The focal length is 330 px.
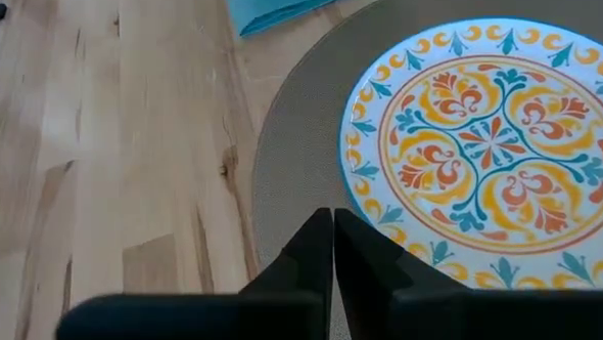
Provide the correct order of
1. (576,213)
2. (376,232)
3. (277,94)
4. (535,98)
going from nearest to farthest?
1. (376,232)
2. (576,213)
3. (535,98)
4. (277,94)

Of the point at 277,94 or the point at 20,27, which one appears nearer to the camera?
the point at 277,94

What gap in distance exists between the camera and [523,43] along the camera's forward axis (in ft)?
0.792

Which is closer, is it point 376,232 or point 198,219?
point 376,232

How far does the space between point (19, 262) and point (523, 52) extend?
1.399ft

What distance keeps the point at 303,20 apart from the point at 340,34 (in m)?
0.045

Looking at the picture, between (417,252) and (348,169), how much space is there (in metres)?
0.069

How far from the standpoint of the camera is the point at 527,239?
0.629 feet

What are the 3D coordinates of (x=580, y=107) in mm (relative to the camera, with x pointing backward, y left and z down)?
(-217, -186, -42)

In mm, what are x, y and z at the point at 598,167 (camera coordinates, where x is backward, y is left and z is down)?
(-200, -182, -2)

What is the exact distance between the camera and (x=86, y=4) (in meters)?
0.413

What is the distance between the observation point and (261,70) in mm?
304

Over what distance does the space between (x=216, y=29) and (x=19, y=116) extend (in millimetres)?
227

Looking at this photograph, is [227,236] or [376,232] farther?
[227,236]

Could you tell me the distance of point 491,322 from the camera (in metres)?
0.034

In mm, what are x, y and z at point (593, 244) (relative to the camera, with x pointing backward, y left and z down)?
(-182, -163, 41)

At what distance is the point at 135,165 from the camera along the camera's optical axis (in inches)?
11.28

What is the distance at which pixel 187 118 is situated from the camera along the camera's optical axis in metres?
0.297

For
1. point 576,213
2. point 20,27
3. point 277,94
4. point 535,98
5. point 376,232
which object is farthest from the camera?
point 20,27

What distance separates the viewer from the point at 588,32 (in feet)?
0.819

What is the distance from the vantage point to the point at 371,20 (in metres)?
0.299

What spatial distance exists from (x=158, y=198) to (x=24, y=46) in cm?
31.3

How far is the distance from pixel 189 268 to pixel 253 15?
245 millimetres
